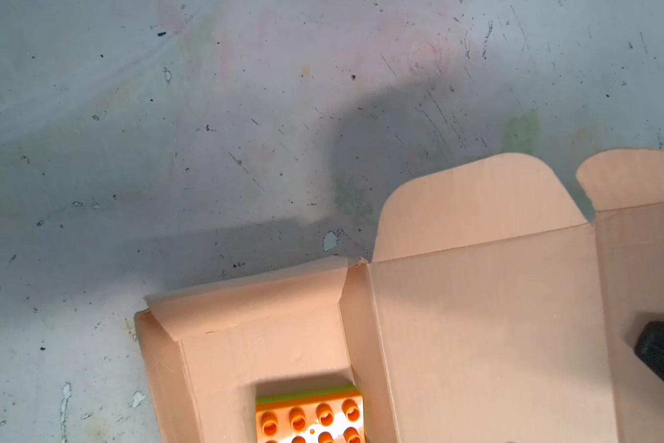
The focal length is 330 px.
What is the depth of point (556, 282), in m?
0.144
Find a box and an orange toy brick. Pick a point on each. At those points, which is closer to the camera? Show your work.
Box: at (481, 332), depth ~ 15.8 cm
Orange toy brick: at (308, 425), depth ~ 19.0 cm
Compare the depths: 15.8 < 19.0
Answer: box
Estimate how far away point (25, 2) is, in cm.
18.8
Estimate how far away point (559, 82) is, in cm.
26.6
